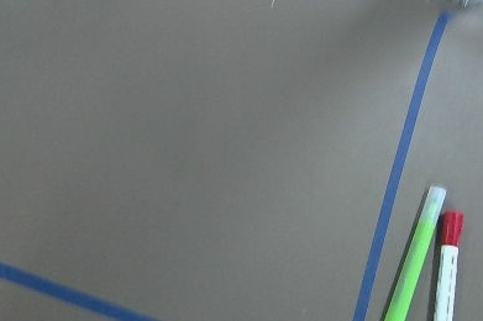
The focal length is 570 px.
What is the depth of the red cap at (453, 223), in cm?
48.6
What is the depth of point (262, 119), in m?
0.507
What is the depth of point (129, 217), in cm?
46.1
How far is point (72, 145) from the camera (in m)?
0.466
